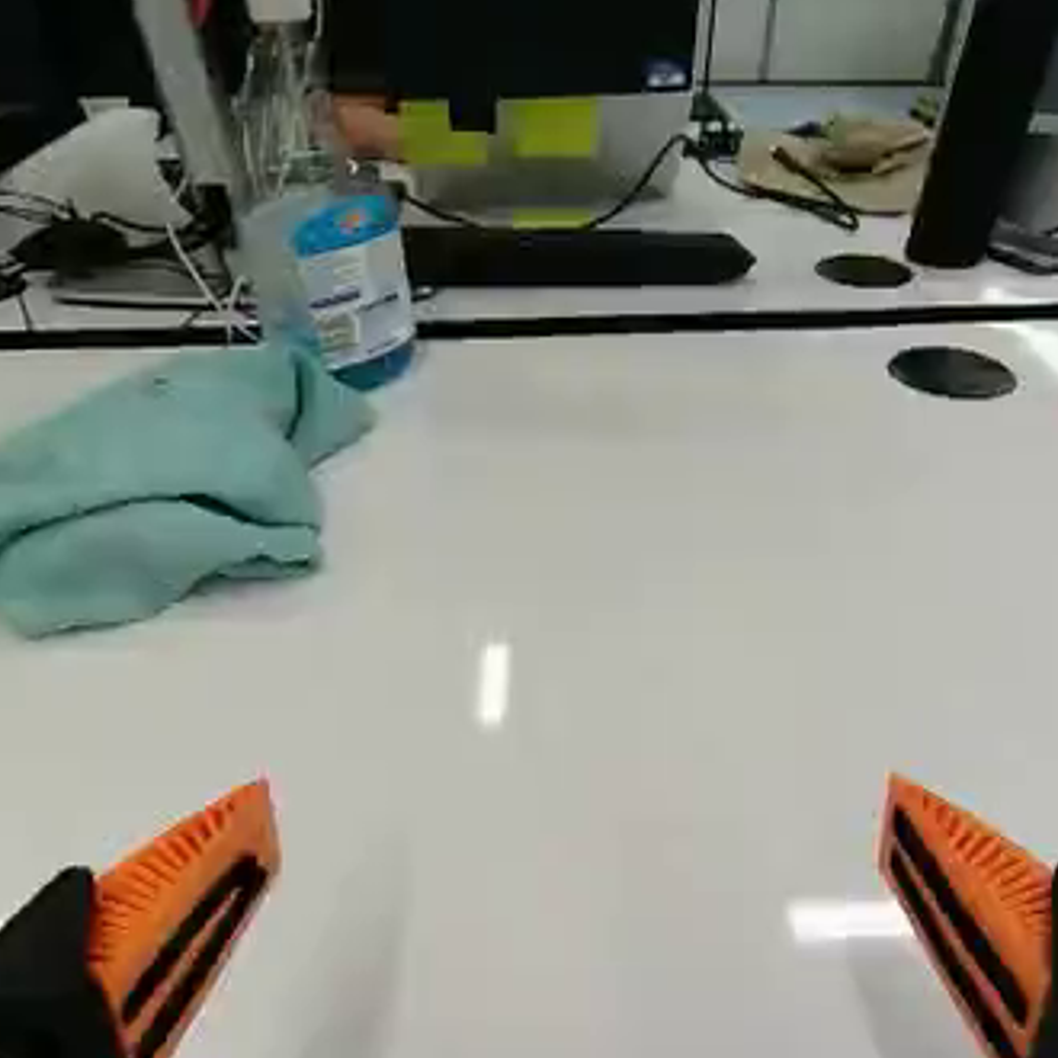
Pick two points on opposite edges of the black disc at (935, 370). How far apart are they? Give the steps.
Physical size ≈ 8.8 cm
Endpoints: (889, 364), (1013, 380)
Apparent size = √((1013 - 889)² + (380 - 364)²) = 125 px
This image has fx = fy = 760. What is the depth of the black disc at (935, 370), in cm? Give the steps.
Distance from the camera = focal length × physical size / apparent size = 760 × 8.8 / 125 = 53.5 cm
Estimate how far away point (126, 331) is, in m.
0.631
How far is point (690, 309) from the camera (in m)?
0.665
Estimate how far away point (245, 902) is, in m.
0.168
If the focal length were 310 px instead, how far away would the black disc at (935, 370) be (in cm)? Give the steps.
Distance from the camera = focal length × physical size / apparent size = 310 × 8.8 / 125 = 21.8 cm
